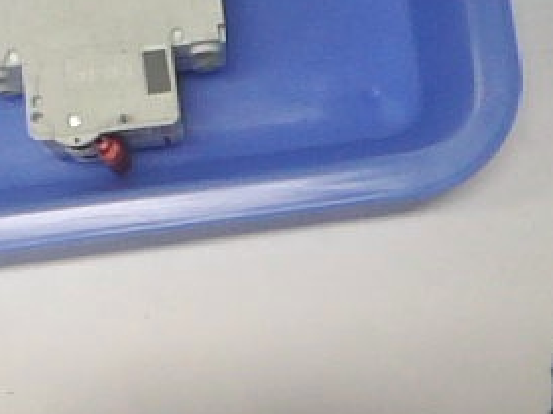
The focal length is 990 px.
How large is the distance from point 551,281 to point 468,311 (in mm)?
28

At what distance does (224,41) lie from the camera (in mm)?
328

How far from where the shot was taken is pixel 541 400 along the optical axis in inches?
12.64

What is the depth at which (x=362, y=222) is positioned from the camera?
1.068 feet

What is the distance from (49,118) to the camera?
0.938ft

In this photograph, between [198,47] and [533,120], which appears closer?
[198,47]

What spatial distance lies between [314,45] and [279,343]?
0.323 feet

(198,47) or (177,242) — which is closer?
(198,47)

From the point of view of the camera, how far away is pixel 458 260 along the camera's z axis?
32.6cm

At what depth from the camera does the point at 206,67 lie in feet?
1.045

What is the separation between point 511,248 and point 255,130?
0.296 ft

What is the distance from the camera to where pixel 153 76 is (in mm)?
289

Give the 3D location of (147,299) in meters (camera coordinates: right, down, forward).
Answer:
(-0.042, 0.030, 0.318)

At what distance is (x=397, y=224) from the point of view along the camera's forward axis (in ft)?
1.070

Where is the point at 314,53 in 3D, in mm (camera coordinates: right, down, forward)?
(12, -51, 330)

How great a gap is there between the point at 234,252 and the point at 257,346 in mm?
31

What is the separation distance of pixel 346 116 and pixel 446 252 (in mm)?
54

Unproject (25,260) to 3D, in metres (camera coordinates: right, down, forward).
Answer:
(-0.081, 0.017, 0.317)

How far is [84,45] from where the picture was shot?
0.289m

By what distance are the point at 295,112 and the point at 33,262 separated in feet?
0.323
